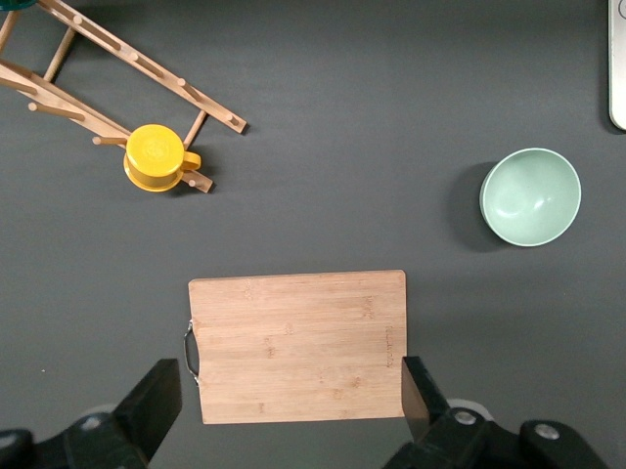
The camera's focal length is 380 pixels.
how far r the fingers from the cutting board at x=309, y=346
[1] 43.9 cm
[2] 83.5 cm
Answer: [1]
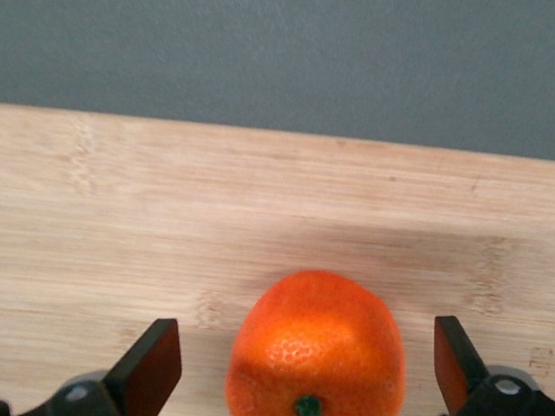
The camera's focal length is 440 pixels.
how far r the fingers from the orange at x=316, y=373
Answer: 2.3 cm
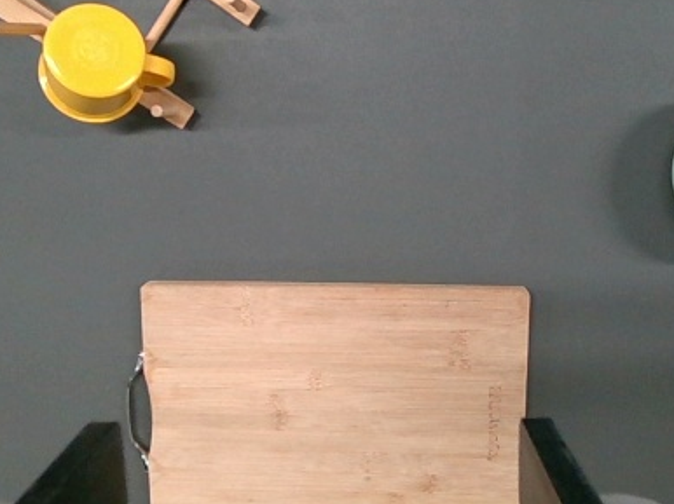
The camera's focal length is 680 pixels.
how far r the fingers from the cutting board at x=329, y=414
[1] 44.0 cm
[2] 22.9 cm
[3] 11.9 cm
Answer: [1]
